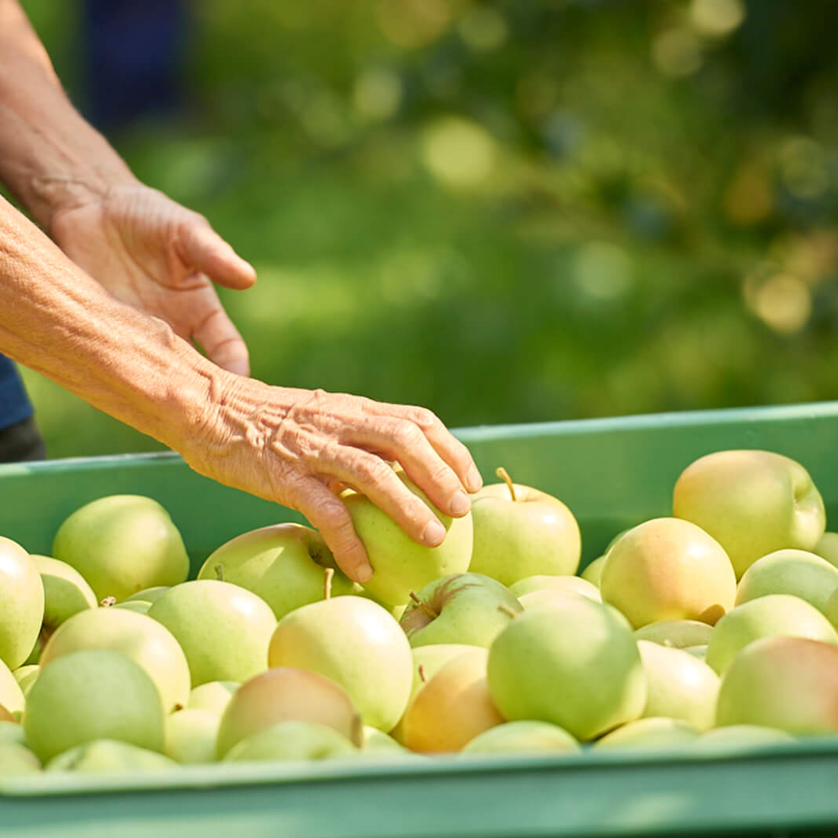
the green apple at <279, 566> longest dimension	8 cm
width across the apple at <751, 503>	8 cm
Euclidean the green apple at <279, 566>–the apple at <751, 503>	24 cm
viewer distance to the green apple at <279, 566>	120 cm
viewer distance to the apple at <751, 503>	123 cm
